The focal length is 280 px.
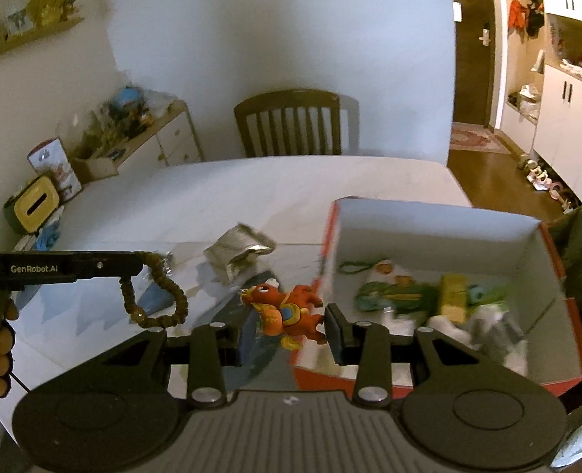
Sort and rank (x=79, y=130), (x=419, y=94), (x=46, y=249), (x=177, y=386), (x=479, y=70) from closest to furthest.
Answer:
1. (x=177, y=386)
2. (x=46, y=249)
3. (x=79, y=130)
4. (x=419, y=94)
5. (x=479, y=70)

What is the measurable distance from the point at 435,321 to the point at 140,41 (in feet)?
5.112

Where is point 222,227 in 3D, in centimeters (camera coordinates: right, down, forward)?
(-12.3, -1.7, 50.0)

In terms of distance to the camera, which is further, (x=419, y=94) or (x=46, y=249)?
(x=419, y=94)

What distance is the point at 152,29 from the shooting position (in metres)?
0.954

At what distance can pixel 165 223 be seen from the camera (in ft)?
1.774

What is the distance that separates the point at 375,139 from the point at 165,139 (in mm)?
955

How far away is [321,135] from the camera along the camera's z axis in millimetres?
1176

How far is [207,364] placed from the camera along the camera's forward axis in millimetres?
68

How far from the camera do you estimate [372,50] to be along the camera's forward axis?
0.964 meters

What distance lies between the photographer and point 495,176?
174.6cm

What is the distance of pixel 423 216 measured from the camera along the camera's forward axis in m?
0.310

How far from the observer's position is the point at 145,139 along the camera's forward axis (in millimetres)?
975

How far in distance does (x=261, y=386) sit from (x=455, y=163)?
2.250m

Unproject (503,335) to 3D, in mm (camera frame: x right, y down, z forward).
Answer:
(217, 99, 216)

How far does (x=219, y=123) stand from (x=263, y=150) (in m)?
0.285

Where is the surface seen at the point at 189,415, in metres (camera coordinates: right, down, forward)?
(-0.021, 0.037, 0.047)

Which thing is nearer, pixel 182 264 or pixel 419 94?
pixel 182 264

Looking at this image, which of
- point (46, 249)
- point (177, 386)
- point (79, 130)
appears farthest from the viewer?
point (79, 130)

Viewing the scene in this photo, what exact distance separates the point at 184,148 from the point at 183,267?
3.264 ft

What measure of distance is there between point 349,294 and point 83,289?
481 millimetres

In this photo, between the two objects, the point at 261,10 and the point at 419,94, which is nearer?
the point at 261,10

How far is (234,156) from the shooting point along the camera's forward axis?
1.423m
